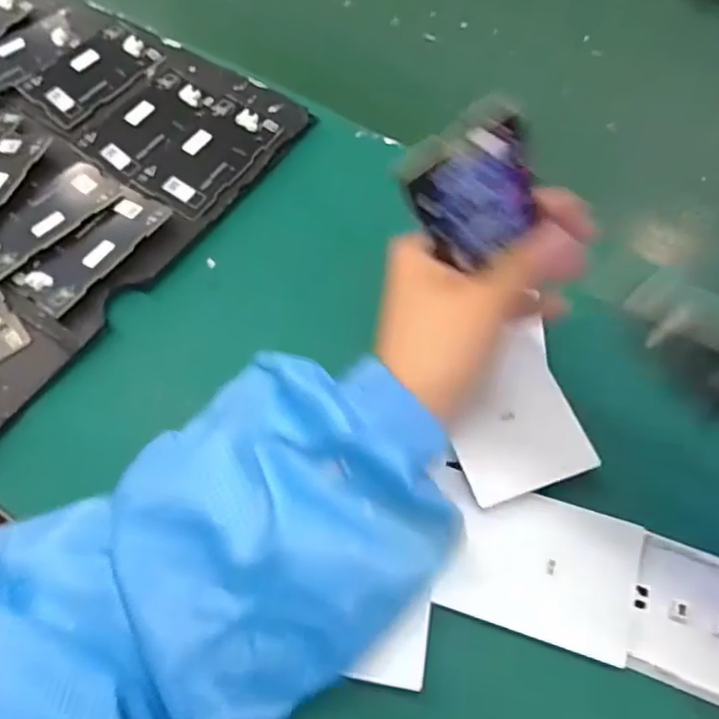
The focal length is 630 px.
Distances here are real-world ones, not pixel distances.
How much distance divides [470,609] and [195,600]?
0.138 m

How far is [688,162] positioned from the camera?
45.5 centimetres

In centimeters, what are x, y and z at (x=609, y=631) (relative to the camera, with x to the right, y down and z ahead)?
(11.7, 12.7, 29.5)

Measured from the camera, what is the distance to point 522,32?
0.533 m

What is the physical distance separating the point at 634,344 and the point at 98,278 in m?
0.328

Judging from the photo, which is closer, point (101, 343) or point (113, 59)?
point (101, 343)

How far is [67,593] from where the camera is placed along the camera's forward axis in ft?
0.823

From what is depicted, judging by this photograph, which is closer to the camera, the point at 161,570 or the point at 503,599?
the point at 161,570

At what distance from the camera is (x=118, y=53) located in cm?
49.6

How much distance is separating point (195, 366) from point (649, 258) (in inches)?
13.48

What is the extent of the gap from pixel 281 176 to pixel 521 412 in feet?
0.776

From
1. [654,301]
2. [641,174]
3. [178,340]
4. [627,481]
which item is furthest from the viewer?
[641,174]

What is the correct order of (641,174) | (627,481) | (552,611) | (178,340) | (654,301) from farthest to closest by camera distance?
(641,174), (178,340), (627,481), (552,611), (654,301)

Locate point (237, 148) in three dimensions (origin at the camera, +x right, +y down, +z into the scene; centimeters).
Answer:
(-8.6, -14.9, 44.5)

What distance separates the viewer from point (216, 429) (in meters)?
0.298

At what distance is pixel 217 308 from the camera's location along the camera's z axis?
16.38 inches

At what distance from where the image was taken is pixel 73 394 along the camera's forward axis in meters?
0.376

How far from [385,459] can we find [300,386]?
0.164 ft

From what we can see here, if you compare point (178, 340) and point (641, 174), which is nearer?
point (178, 340)

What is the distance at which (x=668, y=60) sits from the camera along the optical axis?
0.483 meters

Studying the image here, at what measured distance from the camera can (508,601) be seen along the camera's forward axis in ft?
1.022

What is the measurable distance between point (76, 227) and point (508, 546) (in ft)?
1.089

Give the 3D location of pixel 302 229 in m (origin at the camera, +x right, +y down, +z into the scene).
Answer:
(-0.039, -0.090, 0.438)
